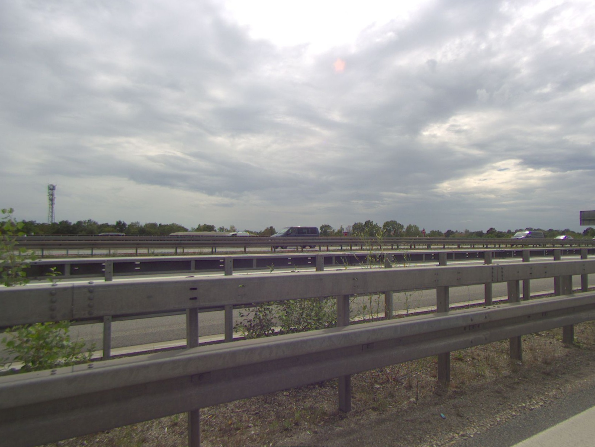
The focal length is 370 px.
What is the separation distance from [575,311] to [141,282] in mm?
8556

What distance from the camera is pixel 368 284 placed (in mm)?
3099

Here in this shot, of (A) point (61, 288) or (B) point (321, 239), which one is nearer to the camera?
(A) point (61, 288)

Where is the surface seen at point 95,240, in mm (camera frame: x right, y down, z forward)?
(-9795, 802, 17736)

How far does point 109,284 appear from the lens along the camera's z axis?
28.6ft

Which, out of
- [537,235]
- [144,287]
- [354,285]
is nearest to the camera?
[354,285]

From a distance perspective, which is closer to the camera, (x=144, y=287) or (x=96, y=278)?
(x=96, y=278)

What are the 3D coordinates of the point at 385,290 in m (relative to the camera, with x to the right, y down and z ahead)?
(0.88, 0.64, 3.64)

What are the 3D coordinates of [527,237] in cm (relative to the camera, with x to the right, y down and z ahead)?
(2345, 140, 3735)

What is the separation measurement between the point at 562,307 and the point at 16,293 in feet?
30.8

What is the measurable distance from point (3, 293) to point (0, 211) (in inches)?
230

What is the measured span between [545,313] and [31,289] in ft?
30.6

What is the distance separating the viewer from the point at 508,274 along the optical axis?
421cm

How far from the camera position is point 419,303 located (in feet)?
24.6

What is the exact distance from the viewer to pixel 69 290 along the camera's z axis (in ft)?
26.0

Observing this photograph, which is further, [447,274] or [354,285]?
[447,274]

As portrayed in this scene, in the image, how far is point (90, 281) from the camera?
12.4 feet

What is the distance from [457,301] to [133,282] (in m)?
7.41

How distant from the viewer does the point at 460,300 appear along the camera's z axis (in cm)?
730

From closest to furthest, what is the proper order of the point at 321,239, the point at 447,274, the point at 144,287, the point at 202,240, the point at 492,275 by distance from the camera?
1. the point at 447,274
2. the point at 492,275
3. the point at 144,287
4. the point at 202,240
5. the point at 321,239

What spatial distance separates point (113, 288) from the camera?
835cm

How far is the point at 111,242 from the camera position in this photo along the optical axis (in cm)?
1812

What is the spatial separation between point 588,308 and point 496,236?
3400 cm
